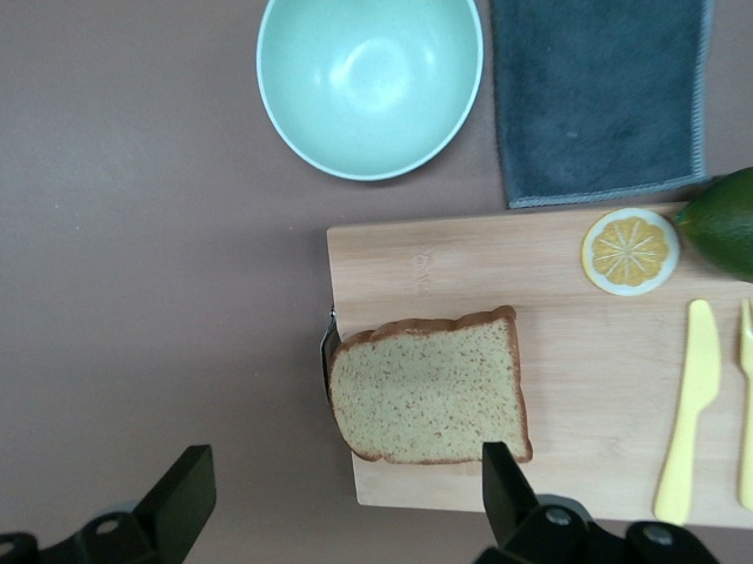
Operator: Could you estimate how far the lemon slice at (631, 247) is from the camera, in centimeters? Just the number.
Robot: 29.4
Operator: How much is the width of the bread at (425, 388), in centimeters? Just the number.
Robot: 13.8
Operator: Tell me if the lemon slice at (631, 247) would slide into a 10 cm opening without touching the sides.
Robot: yes
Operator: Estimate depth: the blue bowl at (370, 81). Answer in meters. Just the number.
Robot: 0.302
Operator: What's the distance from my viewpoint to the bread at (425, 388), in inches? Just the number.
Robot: 13.0
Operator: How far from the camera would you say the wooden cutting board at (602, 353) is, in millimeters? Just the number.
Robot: 316
